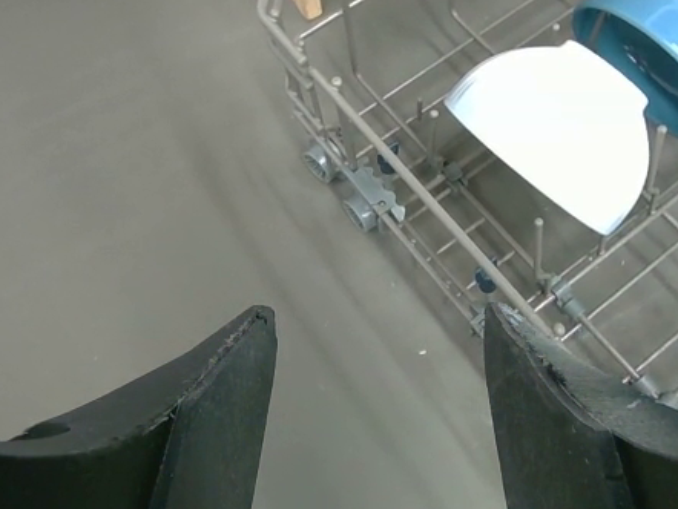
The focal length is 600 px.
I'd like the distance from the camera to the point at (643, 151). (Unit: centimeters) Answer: approximately 29.2 cm
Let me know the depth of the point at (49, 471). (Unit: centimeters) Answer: approximately 5.2 cm
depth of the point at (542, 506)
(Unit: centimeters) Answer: approximately 9.3 cm
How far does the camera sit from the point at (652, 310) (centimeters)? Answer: approximately 37.6 cm
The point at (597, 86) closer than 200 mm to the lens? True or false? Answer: false
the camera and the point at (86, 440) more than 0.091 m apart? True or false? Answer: false
